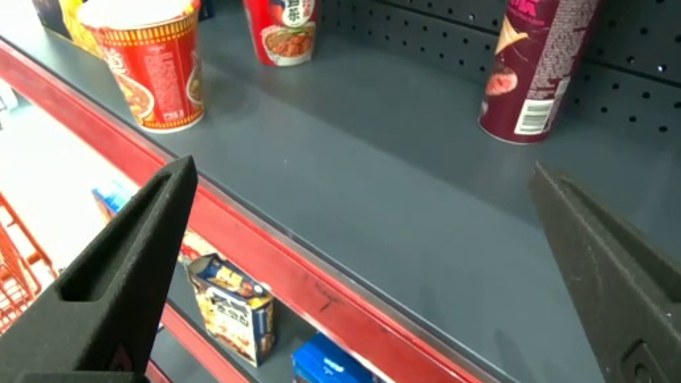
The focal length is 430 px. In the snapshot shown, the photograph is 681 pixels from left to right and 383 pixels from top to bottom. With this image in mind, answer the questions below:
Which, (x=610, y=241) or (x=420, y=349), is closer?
(x=610, y=241)

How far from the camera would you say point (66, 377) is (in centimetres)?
6.4

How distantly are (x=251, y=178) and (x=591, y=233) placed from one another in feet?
1.069

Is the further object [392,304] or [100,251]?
[392,304]

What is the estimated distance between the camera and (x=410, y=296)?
30.9 cm

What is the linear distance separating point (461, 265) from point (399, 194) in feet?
0.280

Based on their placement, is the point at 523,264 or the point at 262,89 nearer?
the point at 523,264

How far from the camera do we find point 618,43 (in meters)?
0.440

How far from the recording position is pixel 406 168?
407mm

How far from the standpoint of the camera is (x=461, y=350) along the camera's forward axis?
0.283 metres

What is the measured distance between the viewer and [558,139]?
0.441m

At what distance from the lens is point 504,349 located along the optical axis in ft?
0.931

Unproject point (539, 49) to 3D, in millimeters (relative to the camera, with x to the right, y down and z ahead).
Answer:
(174, -125, 385)

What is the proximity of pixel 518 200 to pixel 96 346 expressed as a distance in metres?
0.364

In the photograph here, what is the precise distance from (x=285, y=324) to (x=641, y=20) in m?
0.583

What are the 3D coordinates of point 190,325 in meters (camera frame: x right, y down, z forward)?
(-0.237, 0.210, 0.687)

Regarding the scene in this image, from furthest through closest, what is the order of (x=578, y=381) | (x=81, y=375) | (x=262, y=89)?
(x=262, y=89)
(x=578, y=381)
(x=81, y=375)

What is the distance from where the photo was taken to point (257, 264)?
1.215 ft

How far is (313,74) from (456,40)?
180 millimetres

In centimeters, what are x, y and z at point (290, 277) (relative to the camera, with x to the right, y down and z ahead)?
(-4.0, 6.8, 34.9)

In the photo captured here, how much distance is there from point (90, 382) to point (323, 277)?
26.7 cm

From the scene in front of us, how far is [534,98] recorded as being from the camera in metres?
0.410

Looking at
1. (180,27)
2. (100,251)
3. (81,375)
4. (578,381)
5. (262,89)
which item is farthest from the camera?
(262,89)
